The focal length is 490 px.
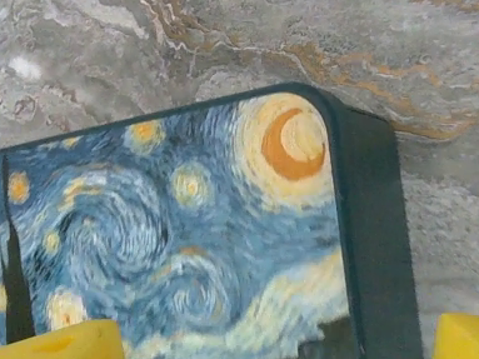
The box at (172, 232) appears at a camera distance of 6.2 inches.
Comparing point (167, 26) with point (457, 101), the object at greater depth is point (167, 26).
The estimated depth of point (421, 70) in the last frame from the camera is 7.3 inches.
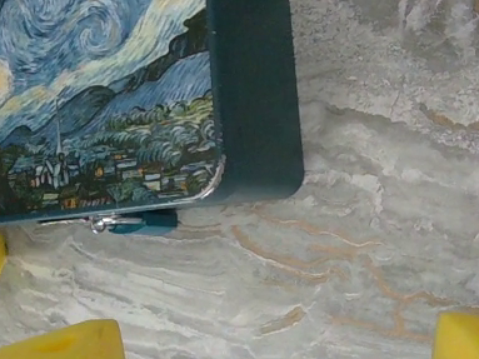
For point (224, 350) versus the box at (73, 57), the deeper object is point (224, 350).
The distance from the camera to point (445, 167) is 7.5 inches.
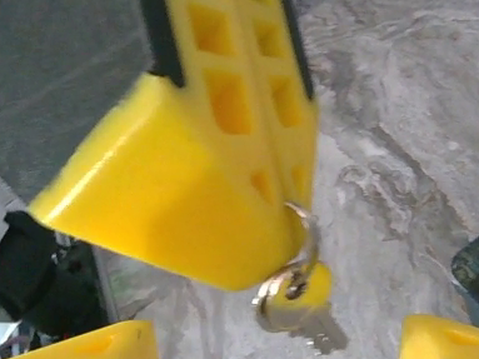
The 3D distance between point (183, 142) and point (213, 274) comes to 1.1 inches.
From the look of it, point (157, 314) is 19.5 inches from the camera.
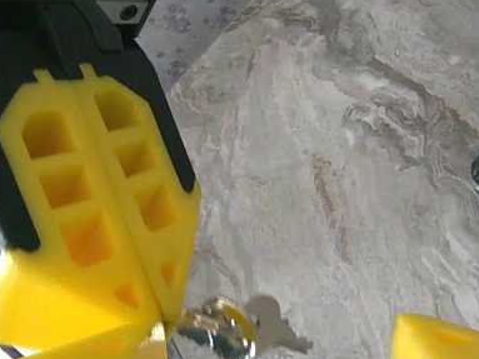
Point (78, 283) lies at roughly 3.8 inches from the camera.
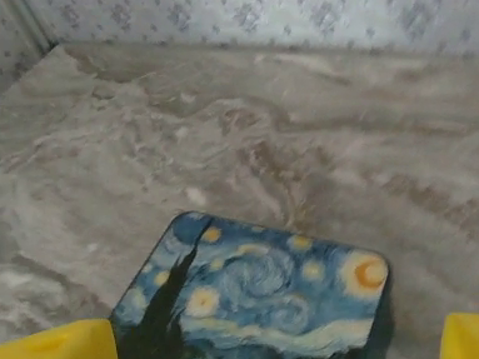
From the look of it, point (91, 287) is 18.3 inches from the camera.
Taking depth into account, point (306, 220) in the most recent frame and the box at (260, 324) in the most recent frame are 6.1 inches apart.
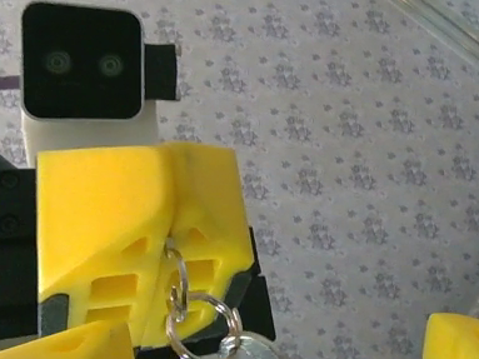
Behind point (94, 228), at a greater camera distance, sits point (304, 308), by 25.2 inches.
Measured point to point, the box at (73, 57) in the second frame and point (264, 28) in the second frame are 3.0 inches apart.
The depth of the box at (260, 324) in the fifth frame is 12.1 inches.
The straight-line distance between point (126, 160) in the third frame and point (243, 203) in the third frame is 0.8 inches.
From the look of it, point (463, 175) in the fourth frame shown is 14.3 inches from the camera.
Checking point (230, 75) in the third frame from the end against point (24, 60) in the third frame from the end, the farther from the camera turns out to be point (230, 75) in the third frame from the end.
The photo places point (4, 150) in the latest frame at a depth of 29.2 inches.
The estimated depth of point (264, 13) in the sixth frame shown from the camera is 30.7 inches.
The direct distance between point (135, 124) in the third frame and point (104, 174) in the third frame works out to 0.4 inches.
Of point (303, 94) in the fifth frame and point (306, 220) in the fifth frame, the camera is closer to point (306, 220) in the fifth frame.
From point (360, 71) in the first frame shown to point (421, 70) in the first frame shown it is 1.0 inches.
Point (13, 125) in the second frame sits 8.2 inches from the camera.
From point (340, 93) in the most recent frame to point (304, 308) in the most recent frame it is 13.5 inches.
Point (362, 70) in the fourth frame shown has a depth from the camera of 19.1 inches.
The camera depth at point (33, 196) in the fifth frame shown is 22.9 inches.
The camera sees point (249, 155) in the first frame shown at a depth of 5.6 inches.
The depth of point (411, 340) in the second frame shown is 7.7 inches.
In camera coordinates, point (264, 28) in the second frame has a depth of 7.8 inches.
